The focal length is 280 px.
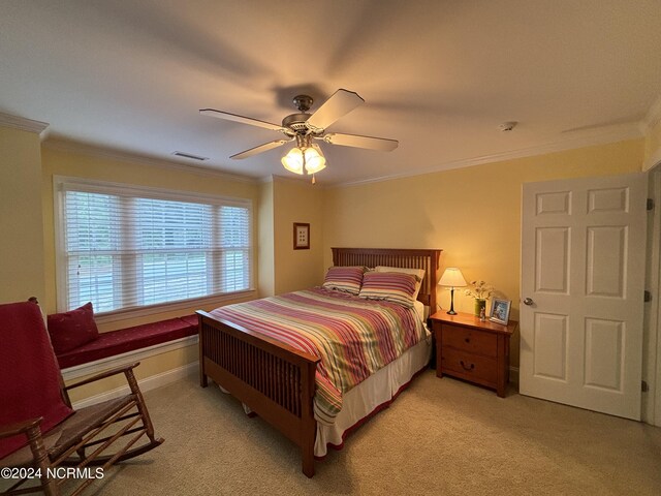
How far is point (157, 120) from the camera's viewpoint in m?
2.16

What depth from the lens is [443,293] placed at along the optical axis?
3.41 meters

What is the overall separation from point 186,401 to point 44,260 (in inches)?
70.5

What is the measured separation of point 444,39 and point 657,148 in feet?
6.53

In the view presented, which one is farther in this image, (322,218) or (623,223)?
(322,218)

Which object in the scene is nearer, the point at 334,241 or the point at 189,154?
the point at 189,154

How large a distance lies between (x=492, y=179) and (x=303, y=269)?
287 centimetres

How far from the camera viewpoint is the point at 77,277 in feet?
9.02

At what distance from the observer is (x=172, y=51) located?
137cm

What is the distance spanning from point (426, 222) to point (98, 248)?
3.73 m

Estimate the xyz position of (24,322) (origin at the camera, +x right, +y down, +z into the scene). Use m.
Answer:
(-2.01, 0.49, 1.81)

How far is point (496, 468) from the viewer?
69.4 inches

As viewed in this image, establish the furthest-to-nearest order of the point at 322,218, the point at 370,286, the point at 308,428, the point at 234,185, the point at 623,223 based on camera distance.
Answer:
the point at 322,218 → the point at 234,185 → the point at 370,286 → the point at 623,223 → the point at 308,428

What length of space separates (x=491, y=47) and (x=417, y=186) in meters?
2.34

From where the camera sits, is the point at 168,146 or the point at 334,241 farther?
the point at 334,241

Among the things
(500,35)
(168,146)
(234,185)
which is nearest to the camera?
(500,35)

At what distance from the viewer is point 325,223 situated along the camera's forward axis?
4742 millimetres

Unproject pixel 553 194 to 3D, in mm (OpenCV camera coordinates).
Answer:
(1987, -475, 2465)

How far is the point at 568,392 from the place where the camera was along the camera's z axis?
95.7 inches

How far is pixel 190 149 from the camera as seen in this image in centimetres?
286

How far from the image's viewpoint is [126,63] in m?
1.47

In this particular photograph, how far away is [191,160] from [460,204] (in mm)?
3215

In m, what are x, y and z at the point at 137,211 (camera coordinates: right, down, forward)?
(-2.20, -0.42, 3.15)
